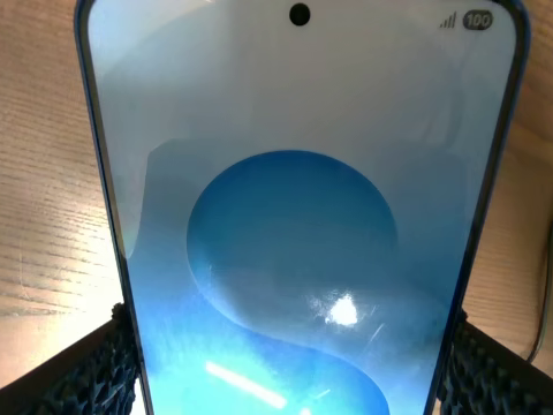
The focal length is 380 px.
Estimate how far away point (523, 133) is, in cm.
27.6
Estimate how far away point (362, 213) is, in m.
0.078
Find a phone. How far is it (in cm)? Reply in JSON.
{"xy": [301, 120], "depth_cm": 7.0}
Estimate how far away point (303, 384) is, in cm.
9.2
